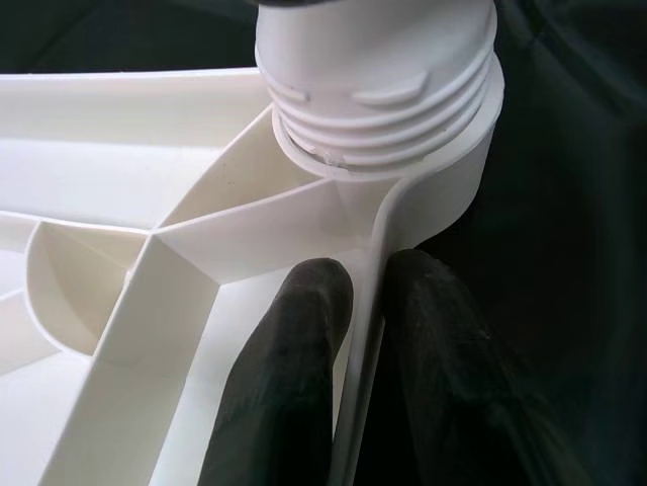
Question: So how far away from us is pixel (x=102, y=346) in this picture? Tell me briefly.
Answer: 11.2 cm.

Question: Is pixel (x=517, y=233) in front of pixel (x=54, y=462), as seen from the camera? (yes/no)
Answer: No.

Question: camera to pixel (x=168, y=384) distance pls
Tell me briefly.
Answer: The depth is 13.5 cm.

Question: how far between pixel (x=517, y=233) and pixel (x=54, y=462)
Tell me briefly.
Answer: 14.0 cm or so.

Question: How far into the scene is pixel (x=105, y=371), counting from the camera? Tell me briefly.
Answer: The depth is 11.2 cm.

